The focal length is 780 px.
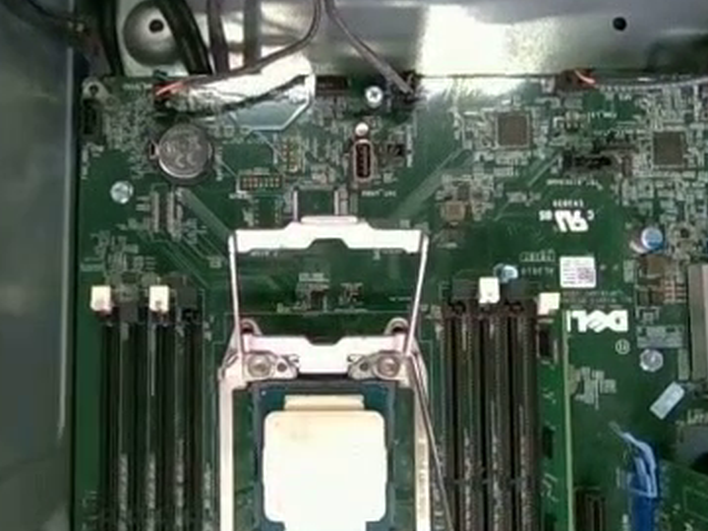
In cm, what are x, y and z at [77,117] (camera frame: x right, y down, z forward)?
(-10.4, -5.6, 28.5)

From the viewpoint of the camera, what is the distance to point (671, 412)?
0.978 ft

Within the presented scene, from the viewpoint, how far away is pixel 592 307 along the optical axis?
0.298 metres

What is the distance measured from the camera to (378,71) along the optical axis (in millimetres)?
309

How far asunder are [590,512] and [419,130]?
151 millimetres

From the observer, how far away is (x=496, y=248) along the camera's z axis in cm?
29.7

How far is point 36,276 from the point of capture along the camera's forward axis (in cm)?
24.6

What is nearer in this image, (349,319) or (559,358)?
(559,358)

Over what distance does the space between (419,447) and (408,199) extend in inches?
3.59

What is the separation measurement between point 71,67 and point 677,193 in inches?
9.14

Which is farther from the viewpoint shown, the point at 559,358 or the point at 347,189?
the point at 347,189

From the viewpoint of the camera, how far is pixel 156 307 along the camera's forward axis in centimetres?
27.2

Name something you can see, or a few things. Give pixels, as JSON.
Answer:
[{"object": "cpu cover", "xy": [278, 238]}]

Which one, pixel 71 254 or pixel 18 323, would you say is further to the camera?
pixel 71 254

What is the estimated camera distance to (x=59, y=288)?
0.273 meters

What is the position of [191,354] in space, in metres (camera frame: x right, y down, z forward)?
(-0.059, 0.033, 0.282)

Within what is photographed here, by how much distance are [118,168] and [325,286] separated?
0.294 feet

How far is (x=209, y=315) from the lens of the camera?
0.939 ft
